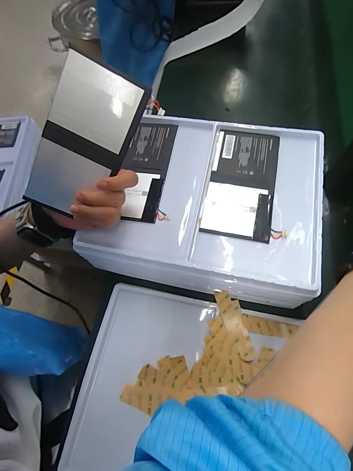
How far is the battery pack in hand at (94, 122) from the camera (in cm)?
28.8
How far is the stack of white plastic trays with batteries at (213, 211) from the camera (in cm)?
38.3
